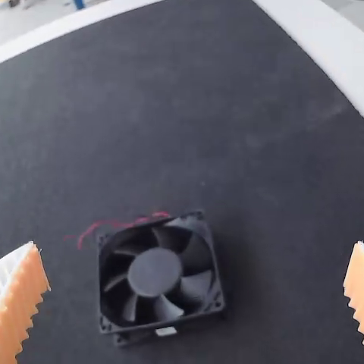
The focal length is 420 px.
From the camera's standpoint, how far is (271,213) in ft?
1.178

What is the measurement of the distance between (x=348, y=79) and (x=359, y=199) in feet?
0.666

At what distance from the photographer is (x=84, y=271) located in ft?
1.205

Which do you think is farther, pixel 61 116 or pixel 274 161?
pixel 61 116

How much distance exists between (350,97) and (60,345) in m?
0.411

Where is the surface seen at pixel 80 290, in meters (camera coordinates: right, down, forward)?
(-0.091, 0.097, 0.353)

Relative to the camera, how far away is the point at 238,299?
0.311m

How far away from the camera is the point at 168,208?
392mm

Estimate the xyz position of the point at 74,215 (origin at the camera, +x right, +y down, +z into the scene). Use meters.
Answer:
(-0.110, 0.034, 0.417)

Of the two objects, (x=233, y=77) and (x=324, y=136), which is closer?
(x=324, y=136)

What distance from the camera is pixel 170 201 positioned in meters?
0.398

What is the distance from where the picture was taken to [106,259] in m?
0.328

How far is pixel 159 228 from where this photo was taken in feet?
1.105

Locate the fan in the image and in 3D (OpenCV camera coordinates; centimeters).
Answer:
(160, 278), at (-1.6, 7.1, 30.1)

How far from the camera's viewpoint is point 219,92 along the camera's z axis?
507 millimetres

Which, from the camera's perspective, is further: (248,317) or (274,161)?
(274,161)

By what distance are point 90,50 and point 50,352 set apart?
0.541 m

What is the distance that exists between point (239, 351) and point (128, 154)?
0.259 m
